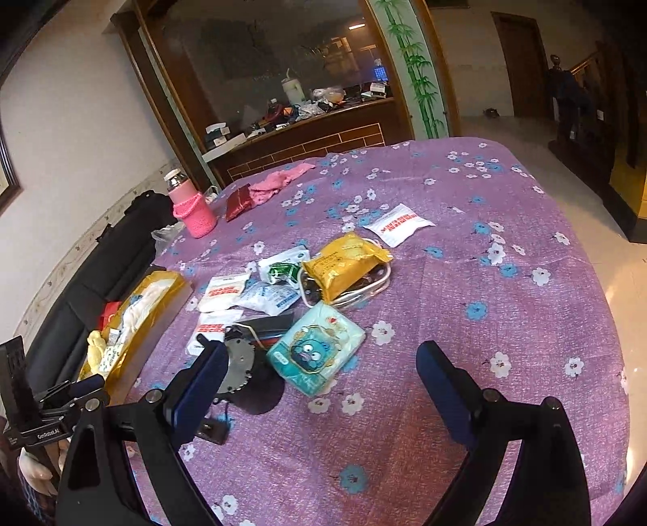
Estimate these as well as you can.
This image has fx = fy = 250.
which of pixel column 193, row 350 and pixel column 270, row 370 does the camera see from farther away pixel column 193, row 350
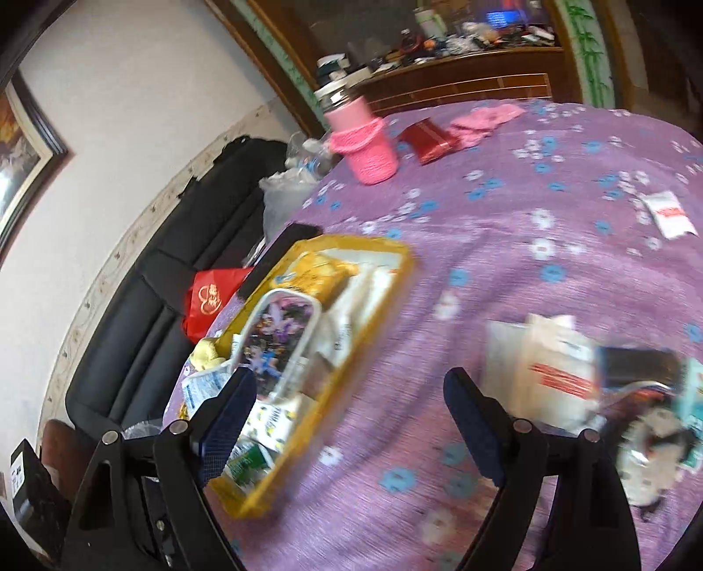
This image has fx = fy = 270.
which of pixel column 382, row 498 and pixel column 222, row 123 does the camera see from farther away pixel column 222, row 123
